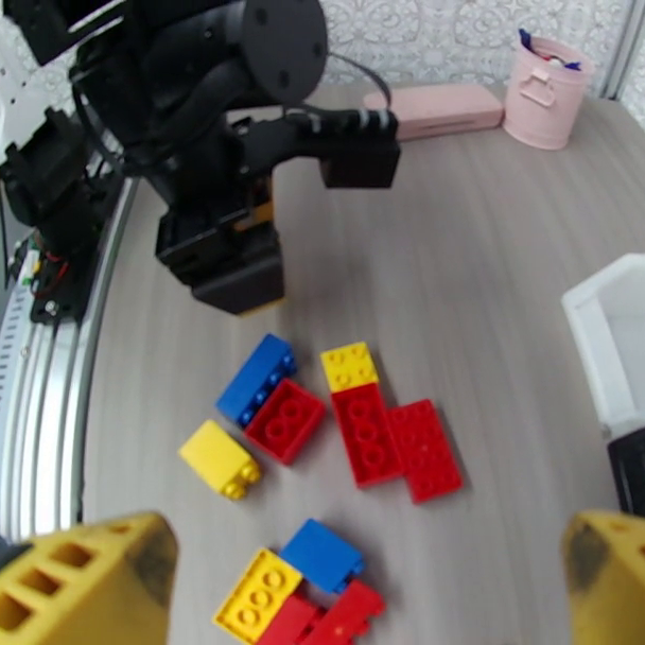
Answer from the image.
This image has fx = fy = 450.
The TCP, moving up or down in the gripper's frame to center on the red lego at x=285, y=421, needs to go 0.10 m down.
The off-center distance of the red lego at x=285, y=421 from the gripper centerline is 0.06 m left.
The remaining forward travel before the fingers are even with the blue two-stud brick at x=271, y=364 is 0.19 m.
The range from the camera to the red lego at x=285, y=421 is 0.28 m.
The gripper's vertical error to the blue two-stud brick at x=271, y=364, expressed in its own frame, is 0.07 m down.
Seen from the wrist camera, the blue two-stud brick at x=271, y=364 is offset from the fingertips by 0.07 m left.
